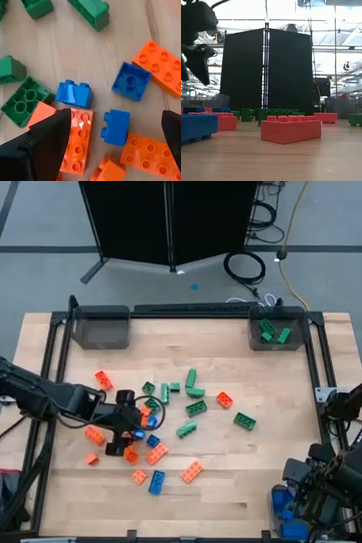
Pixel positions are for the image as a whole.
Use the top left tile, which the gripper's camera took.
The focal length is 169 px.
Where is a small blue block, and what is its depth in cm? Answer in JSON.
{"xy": [115, 127], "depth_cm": 16.2}
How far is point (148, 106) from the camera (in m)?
0.19
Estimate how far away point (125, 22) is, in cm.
21.4
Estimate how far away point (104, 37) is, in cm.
21.2
